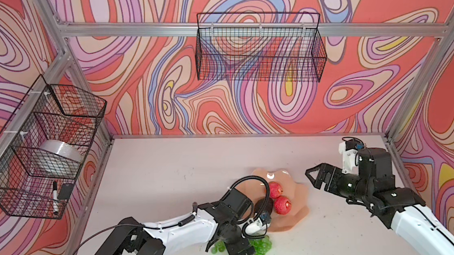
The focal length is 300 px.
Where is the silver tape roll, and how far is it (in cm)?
(71, 154), 74.5 cm
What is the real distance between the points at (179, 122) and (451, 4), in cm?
98.6
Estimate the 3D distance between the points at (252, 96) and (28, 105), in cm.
71.6
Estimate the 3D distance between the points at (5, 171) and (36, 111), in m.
0.181
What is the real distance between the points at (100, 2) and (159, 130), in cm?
51.1
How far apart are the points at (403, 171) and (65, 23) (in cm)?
129.8
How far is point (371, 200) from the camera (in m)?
0.608
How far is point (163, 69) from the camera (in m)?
1.047
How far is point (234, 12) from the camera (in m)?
0.916
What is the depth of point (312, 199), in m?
1.054
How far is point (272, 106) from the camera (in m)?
1.180
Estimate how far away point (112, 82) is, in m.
1.078
